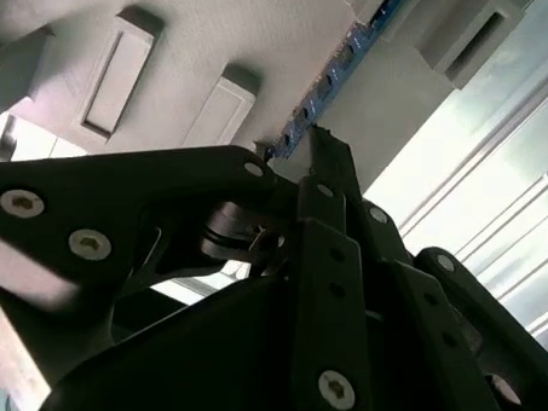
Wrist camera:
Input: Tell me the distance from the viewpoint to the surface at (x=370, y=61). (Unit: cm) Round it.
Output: 20
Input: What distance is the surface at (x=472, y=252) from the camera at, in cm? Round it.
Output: 27
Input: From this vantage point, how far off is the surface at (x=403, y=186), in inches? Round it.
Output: 10
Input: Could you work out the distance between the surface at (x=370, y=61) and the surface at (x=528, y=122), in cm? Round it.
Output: 8
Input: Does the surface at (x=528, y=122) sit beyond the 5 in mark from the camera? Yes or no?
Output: yes
